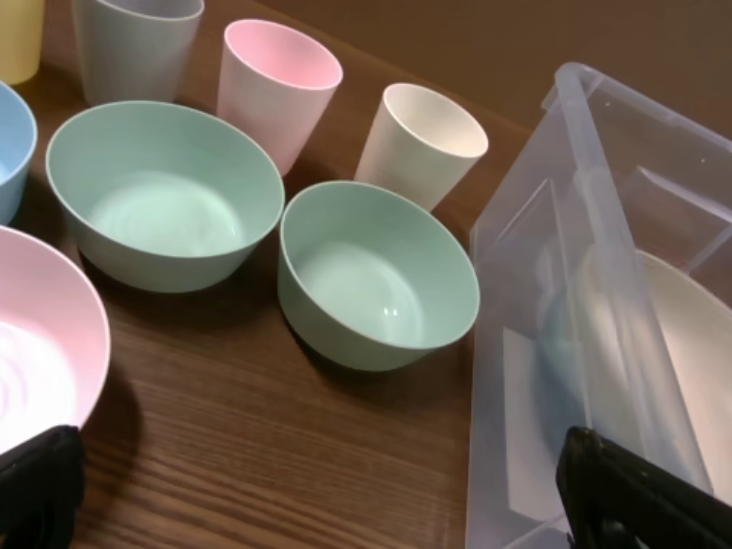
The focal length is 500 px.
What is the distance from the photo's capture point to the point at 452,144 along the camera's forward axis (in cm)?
35.1

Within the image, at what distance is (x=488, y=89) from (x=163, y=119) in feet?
1.378

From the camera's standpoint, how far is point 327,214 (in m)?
0.303

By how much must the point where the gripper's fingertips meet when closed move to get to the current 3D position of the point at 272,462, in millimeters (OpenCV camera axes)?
(-34, 51, 125)

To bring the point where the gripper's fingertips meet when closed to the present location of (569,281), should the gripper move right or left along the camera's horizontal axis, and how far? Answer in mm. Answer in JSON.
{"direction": "right", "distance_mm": 94}

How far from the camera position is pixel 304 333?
0.259 m

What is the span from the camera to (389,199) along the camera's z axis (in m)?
0.312

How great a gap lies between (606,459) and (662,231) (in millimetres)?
369

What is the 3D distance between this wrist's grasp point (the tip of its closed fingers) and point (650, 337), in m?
0.119

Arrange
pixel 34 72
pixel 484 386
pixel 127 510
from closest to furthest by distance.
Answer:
pixel 127 510
pixel 484 386
pixel 34 72

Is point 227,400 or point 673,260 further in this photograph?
point 673,260

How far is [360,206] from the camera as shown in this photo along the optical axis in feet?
1.026

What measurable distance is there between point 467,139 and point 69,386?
280mm

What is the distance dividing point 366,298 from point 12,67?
27.4cm

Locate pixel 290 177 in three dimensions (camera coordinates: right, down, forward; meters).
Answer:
(-0.056, -0.071, 0.363)

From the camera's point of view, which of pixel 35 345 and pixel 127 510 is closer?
pixel 127 510

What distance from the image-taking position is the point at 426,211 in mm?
314

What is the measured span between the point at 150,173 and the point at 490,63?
16.66 inches

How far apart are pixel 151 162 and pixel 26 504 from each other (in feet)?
0.840

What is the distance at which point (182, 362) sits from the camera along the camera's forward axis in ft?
0.762

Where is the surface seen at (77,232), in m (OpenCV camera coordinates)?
(-0.136, -0.020, 0.221)

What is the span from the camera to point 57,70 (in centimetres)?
33.2

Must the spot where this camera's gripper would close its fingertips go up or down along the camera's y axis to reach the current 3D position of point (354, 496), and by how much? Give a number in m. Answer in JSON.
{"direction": "down", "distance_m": 0.068}

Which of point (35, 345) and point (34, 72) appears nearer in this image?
point (35, 345)

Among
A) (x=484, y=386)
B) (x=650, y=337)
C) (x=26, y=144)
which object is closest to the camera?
(x=650, y=337)

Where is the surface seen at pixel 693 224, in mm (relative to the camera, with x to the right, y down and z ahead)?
(244, -37, 390)

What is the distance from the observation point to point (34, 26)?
0.299 m
